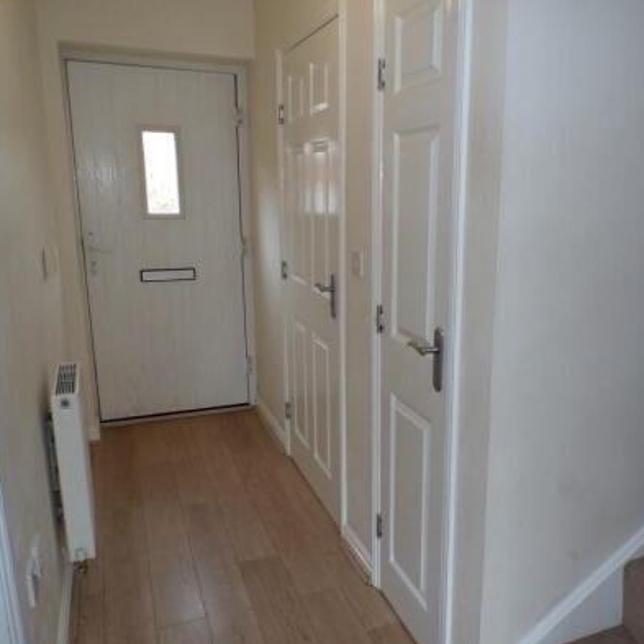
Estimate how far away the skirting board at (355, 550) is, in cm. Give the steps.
Endpoints: (340, 526), (374, 582)
Physical span ≈ 25.5 cm
Span in pixels = √((374 - 340)² + (582 - 526)²) = 66 px
Focal length ≈ 660 px
Distance from the camera = focal length · physical span / span in pixels = 660 · 25.5 / 66 = 255.0 cm
